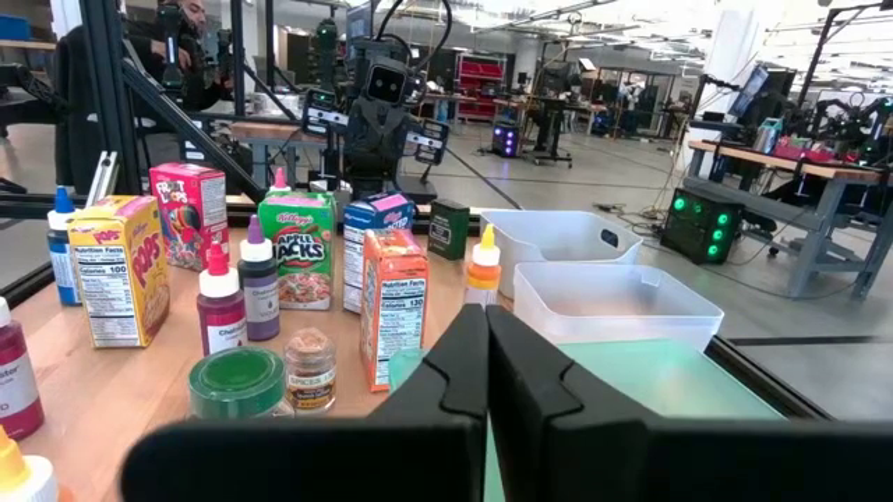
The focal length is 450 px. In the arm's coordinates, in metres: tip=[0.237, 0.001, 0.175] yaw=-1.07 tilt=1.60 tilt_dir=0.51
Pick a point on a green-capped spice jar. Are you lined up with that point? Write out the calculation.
Green-capped spice jar: at (237, 378)
Spot straight below the gripper: below the image
Error right in the image ~ -0.105 m
Error up in the image ~ 0.088 m
Image right, in the arm's axes = (cos(yaw), sin(yaw)) = (cos(-1.07), sin(-1.07)) = (0.480, -0.877)
Image up, in the arm's axes = (-sin(yaw), cos(yaw)) = (0.877, 0.480)
Move = error right * image right + error up * image up = -0.105 * (0.480, -0.877) + 0.088 * (0.877, 0.480) = (0.027, 0.134) m
Goal = tip + move = (0.237, 0.001) + (0.027, 0.134) = (0.264, 0.135) m
Distance to move = sqrt(0.027**2 + 0.134**2) = 0.137 m
Lined up (within 0.02 m)? 0.137 >= 0.02, so no
